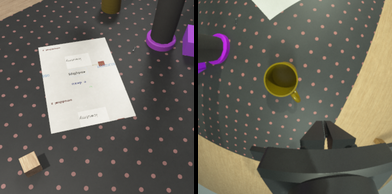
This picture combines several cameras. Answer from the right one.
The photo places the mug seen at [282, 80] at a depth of 29.6 cm.
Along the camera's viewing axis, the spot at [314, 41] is 26.6 cm out.
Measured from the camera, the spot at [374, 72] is 92.6 cm away.
